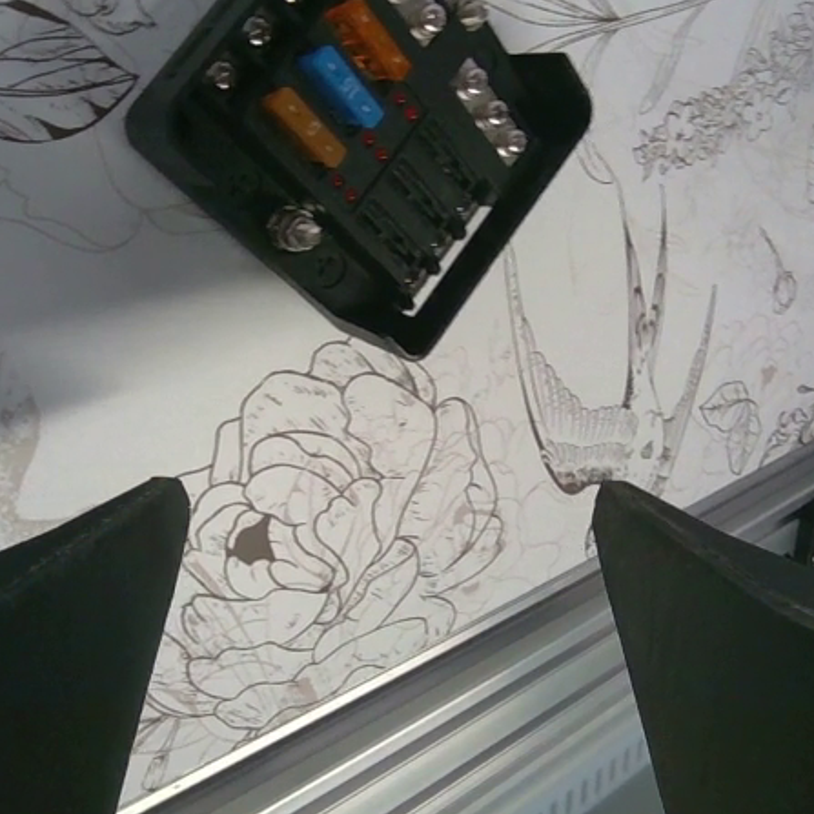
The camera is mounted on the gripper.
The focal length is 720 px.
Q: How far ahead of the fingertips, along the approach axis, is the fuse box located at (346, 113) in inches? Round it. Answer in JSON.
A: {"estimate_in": 3}
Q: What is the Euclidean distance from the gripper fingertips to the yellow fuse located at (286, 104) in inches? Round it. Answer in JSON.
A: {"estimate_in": 3}
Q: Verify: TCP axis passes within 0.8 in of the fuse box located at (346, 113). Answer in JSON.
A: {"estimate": false}
